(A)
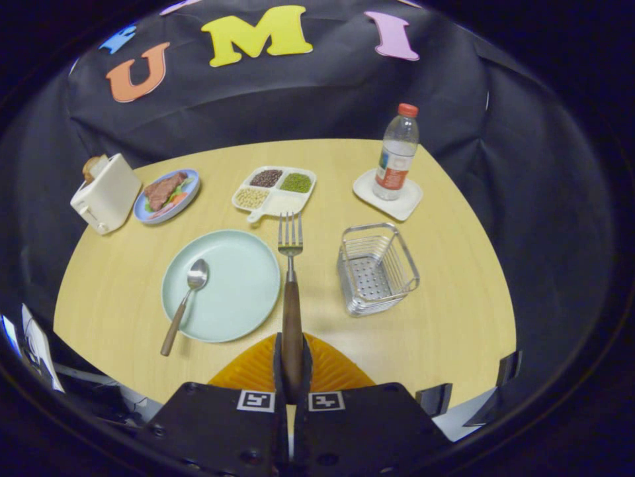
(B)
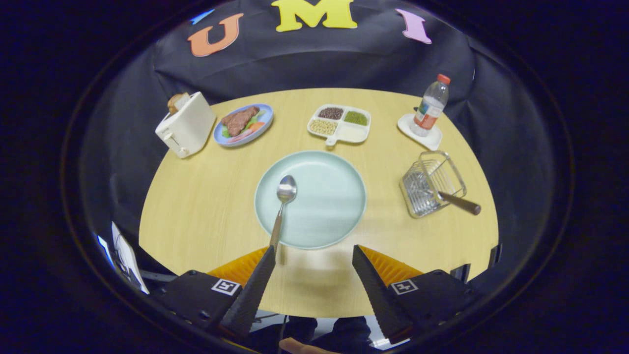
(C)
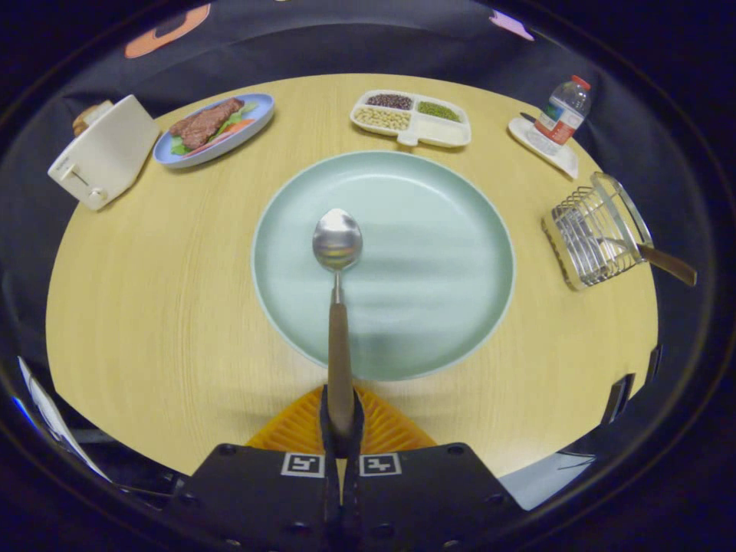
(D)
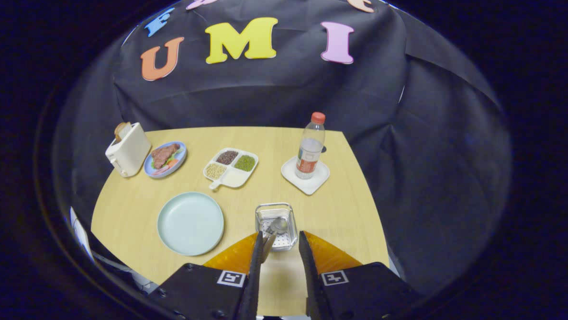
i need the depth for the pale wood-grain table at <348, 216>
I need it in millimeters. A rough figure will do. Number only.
368
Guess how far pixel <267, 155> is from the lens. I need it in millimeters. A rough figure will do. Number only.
558
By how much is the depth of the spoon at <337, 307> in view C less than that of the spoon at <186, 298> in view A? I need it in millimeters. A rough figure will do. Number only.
115
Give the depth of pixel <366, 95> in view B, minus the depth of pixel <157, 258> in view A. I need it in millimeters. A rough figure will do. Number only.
184
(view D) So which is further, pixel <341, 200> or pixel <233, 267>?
pixel <341, 200>
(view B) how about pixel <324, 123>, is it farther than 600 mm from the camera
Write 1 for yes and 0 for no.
0
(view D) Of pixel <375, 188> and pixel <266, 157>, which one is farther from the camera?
pixel <375, 188>
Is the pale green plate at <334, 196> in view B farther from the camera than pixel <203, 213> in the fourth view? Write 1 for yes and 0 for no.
0
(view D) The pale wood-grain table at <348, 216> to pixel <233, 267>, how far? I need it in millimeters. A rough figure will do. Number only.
377
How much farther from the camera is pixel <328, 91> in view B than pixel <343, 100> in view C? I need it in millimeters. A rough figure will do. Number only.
251
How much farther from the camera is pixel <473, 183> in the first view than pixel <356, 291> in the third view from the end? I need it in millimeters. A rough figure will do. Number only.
528
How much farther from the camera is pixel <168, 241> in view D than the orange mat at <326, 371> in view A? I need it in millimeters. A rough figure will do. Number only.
170
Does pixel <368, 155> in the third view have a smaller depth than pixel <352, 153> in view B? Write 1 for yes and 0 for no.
1
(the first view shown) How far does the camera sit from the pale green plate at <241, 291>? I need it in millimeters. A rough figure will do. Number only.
301
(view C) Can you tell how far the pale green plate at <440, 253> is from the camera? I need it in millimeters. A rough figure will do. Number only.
201
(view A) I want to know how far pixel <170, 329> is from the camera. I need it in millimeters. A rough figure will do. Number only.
216
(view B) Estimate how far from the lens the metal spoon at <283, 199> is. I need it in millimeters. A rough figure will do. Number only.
291
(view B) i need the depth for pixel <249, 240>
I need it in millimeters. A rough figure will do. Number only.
257
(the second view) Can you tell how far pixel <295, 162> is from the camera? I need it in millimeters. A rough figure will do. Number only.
335
